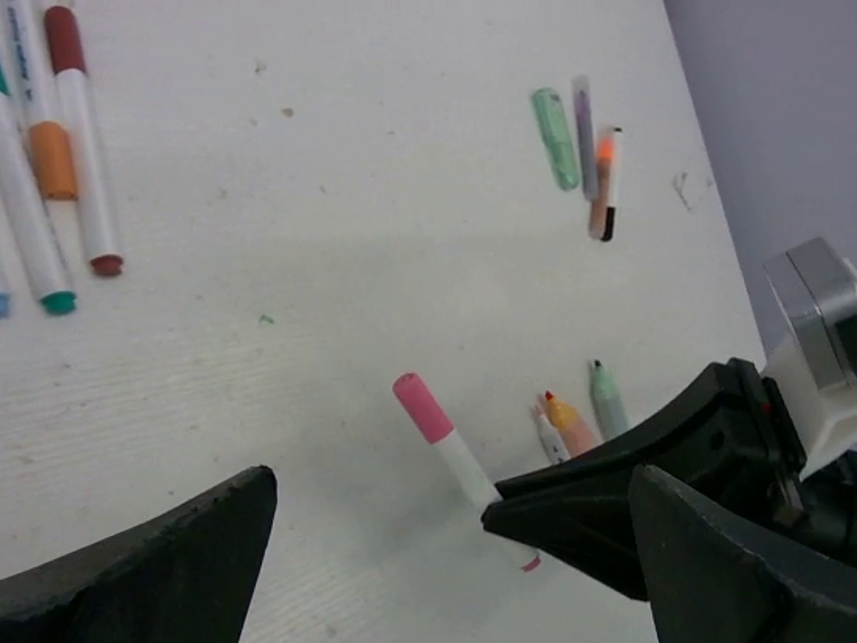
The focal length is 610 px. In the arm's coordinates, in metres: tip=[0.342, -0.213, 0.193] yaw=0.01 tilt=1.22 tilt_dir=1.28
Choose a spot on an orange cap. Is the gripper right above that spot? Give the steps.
Orange cap: at (47, 137)
Spot straight below the gripper: (221, 505)
Gap right in the image ≈ -0.094 m
Gap up in the image ≈ 0.150 m
Image right, in the arm's axes = (cos(yaw), sin(yaw)) = (cos(0.01), sin(0.01)) = (1.000, 0.010)
Image up, in the arm's axes = (-sin(yaw), cos(yaw)) = (-0.010, 1.000)
Move = gap right * image right + gap up * image up = -0.094 * (1.000, 0.010) + 0.150 * (-0.010, 1.000) = (-0.096, 0.149) m
Target = tip + move = (0.342, -0.213) + (-0.096, 0.149) = (0.246, -0.064) m
Length of the move = sqrt((-0.096)^2 + 0.149^2) = 0.177 m
Lined up (within 0.02 m)? 0.177 >= 0.02, so no
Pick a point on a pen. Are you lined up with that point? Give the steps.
Pen: at (99, 222)
Spot straight below the gripper: (221, 505)
Gap right in the image ≈ -0.069 m
Gap up in the image ≈ 0.120 m
Image right, in the arm's axes = (cos(yaw), sin(yaw)) = (cos(0.01), sin(0.01)) = (1.000, 0.010)
Image up, in the arm's axes = (-sin(yaw), cos(yaw)) = (-0.010, 1.000)
Move = gap right * image right + gap up * image up = -0.069 * (1.000, 0.010) + 0.120 * (-0.010, 1.000) = (-0.070, 0.119) m
Target = tip + move = (0.342, -0.213) + (-0.070, 0.119) = (0.272, -0.094) m
Length of the move = sqrt((-0.070)^2 + 0.119^2) = 0.138 m
Lined up (within 0.02 m)? 0.138 >= 0.02, so no
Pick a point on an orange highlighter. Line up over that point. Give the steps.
Orange highlighter: at (578, 437)
Spot straight below the gripper: (221, 505)
Gap right in the image ≈ 0.242 m
Gap up in the image ≈ 0.057 m
Image right, in the arm's axes = (cos(yaw), sin(yaw)) = (cos(0.01), sin(0.01)) = (1.000, 0.010)
Image up, in the arm's axes = (-sin(yaw), cos(yaw)) = (-0.010, 1.000)
Move = gap right * image right + gap up * image up = 0.242 * (1.000, 0.010) + 0.057 * (-0.010, 1.000) = (0.241, 0.059) m
Target = tip + move = (0.342, -0.213) + (0.241, 0.059) = (0.583, -0.154) m
Length of the move = sqrt(0.241^2 + 0.059^2) = 0.248 m
Lined up before moving (within 0.02 m)? 0.248 >= 0.02, so no
